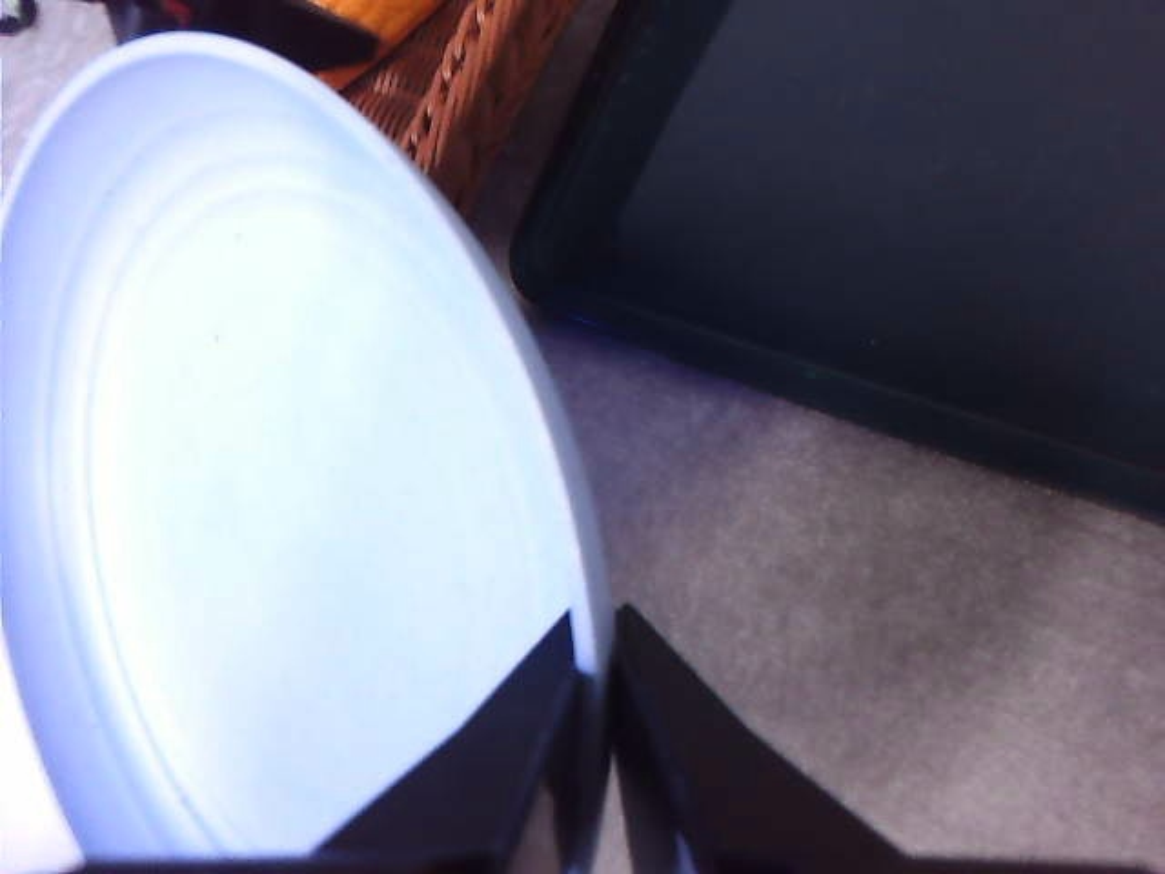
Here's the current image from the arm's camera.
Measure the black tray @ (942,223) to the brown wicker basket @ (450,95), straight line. 0.160 m
